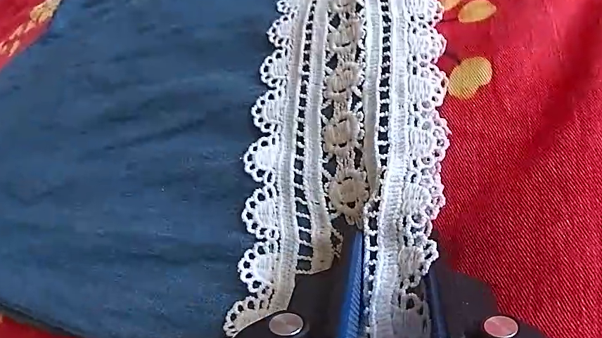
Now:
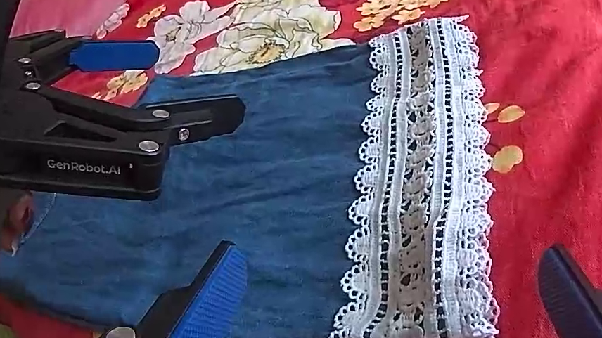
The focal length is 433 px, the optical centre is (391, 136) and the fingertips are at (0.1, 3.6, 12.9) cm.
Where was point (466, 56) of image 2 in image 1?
out of view
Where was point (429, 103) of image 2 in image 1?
[358, 0]
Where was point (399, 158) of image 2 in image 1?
[314, 81]
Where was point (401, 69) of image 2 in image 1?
out of view
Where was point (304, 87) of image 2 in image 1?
out of view
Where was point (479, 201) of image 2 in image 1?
[431, 160]
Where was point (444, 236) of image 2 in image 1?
[378, 226]
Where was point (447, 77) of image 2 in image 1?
out of view
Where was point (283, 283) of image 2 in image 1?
[165, 260]
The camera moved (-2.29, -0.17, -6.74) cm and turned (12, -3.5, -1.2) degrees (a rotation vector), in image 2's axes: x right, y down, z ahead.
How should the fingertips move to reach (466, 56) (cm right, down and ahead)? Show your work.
Same point in image 1: out of view, so can't triangulate
Depth by eye ≈ 25.3 cm
Right of the camera ≈ 4.5 cm
Down from the camera ≈ -4.8 cm
Offset = (right, down, depth) - fingertips = (4.5, -4.8, 25.3) - (0.1, 3.6, 12.9) = (4.4, -8.4, 12.4) cm
Between the fingers? no
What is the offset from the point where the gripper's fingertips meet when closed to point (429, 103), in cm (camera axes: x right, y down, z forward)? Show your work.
Same point in image 1: (358, 0)
Lens distortion: small
With the camera's turn undone = (358, 0) rotated by (-12, 3.5, 1.2) degrees = (387, 95)
Parallax in x = 387 - 429 = -42 px
Pixels from centre = 387 - 391 = -4 px
Depth = (focal length · move right - pixels from centre · move ahead) / parallax = (433 · (-2.29) - (-4) · (-6.74)) / (-42) = (-991.57 - 26.96) / (-42) = -1018.53 / (-42) = 24.3 cm
Right of the camera = (x - centre x) · depth / focal length = (429 - 391) · 24.3 / 433 = 2.1 cm
Down from the camera = (y - centre y) · depth / focal length = (103 - 136) · 24.3 / 433 = -1.9 cm
Offset = (right, down, depth) - fingertips = (2.1, -1.9, 24.3) - (0.1, 3.6, 12.9) = (2.0, -5.5, 11.4) cm
Between the fingers? no
